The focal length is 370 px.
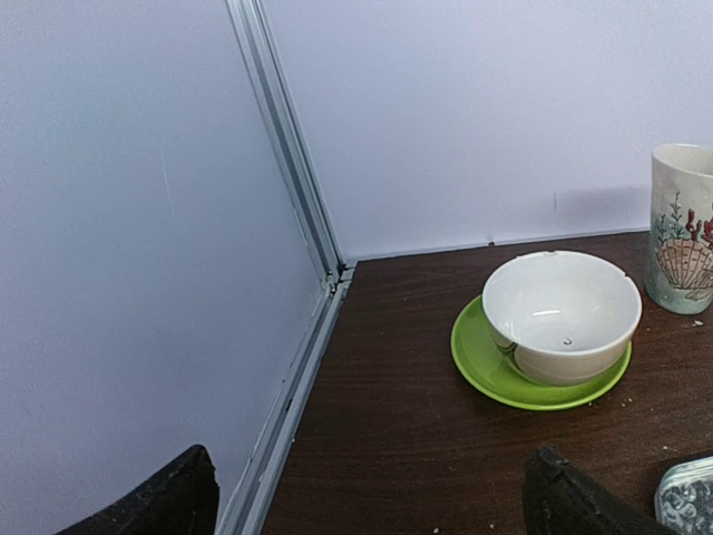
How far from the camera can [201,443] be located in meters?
0.250

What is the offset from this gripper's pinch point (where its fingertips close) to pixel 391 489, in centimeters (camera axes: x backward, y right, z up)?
(-12.9, 1.6, -8.8)

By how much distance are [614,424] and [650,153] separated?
1.168 ft

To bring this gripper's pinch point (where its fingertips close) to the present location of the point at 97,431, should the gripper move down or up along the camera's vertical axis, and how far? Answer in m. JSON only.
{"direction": "down", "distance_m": 0.036}

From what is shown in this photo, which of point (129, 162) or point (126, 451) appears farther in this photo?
point (129, 162)

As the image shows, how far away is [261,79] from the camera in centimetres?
39.3

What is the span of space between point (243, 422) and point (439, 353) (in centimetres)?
18.5

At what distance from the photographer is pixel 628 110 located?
346 millimetres

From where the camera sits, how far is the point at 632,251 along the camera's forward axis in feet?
1.198

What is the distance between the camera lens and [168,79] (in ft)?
0.830

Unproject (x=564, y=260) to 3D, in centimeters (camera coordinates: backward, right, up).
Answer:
(-27.7, 16.2, 1.5)

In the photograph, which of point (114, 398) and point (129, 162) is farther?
point (129, 162)

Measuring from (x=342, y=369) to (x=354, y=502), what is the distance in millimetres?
133

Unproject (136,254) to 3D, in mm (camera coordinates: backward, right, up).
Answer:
(-221, -156, 16)

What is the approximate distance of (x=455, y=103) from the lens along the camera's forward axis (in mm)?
396

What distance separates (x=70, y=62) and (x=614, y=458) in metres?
0.435

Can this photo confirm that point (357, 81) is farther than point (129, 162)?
Yes

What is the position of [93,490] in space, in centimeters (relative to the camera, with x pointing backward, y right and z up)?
(-15.1, -15.6, -12.1)

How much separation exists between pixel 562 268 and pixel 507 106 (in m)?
0.219

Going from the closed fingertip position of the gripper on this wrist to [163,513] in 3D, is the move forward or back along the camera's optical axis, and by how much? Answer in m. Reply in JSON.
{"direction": "back", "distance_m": 0.029}

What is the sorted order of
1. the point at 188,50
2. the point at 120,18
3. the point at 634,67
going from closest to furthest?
1. the point at 120,18
2. the point at 188,50
3. the point at 634,67

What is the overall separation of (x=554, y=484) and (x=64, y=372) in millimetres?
226

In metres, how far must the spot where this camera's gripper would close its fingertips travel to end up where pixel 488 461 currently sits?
0.166

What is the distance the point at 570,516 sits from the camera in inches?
2.55

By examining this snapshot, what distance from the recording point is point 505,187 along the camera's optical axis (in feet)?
1.436

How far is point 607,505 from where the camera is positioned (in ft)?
0.187

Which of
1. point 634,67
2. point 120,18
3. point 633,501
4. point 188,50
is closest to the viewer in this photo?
point 633,501
